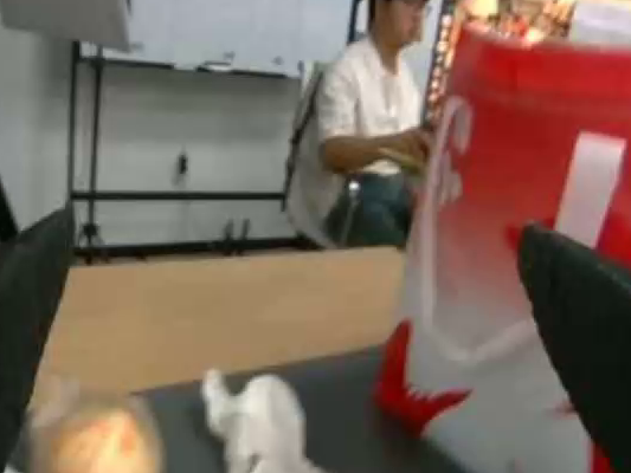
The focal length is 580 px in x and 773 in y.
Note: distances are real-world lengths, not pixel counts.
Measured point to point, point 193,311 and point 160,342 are 8 cm apart.
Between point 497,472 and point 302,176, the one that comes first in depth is point 497,472.
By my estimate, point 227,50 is 307 cm from the camera.
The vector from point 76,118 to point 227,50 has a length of 85 cm.
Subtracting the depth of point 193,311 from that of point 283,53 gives 265 cm.
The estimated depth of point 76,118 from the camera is 276 cm.
